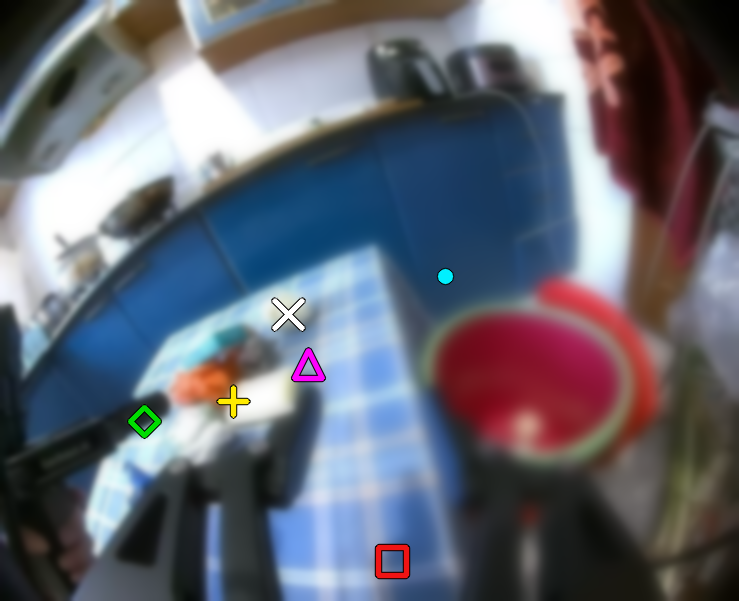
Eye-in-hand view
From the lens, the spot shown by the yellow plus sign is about 10.7 inches away.
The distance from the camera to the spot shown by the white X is 13.8 inches.
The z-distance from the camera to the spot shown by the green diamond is 5.1 inches.
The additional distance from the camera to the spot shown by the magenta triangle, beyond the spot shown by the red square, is 7.1 inches.
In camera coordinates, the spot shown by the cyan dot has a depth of 34.4 inches.
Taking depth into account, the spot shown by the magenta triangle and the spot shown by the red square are 8.8 inches apart.
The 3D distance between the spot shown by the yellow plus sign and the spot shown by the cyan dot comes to 29.5 inches.
